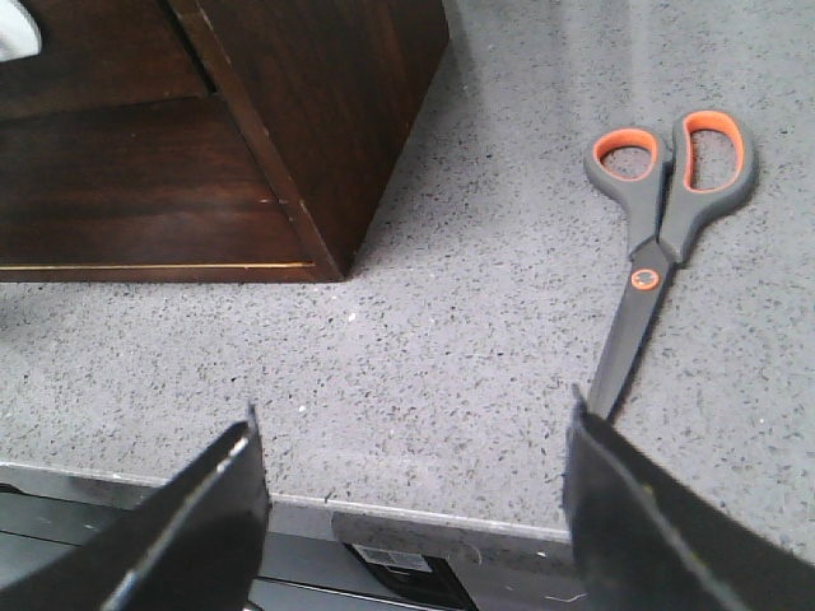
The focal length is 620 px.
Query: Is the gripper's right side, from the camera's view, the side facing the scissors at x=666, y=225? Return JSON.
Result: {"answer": "yes"}
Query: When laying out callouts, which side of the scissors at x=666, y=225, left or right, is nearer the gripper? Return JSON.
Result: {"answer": "left"}
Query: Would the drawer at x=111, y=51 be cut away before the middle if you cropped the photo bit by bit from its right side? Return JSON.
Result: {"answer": "no"}
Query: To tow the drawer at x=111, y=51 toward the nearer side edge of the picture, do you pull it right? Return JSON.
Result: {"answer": "no"}
